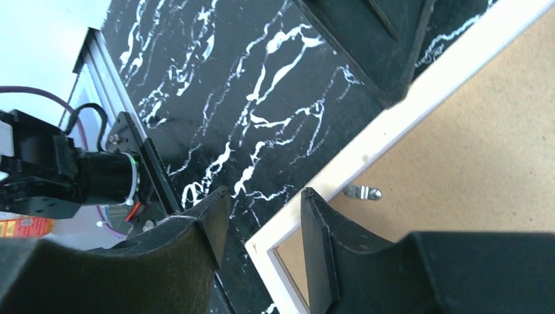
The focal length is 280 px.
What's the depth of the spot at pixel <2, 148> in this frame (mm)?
The depth of the spot at pixel <2, 148> is 225 mm.
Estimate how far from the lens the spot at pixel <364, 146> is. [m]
The distance from the camera to the spot at pixel <364, 146> is 0.163 m.
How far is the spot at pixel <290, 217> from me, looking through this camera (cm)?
The camera is separated from the spot at pixel <290, 217> by 19.2 cm.
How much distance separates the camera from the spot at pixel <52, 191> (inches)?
The spot at pixel <52, 191> is at a depth of 10.2 in.
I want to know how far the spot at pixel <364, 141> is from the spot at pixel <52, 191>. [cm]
The spot at pixel <364, 141> and the spot at pixel <52, 191> are 27.8 cm apart.
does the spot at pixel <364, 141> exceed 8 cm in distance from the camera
yes
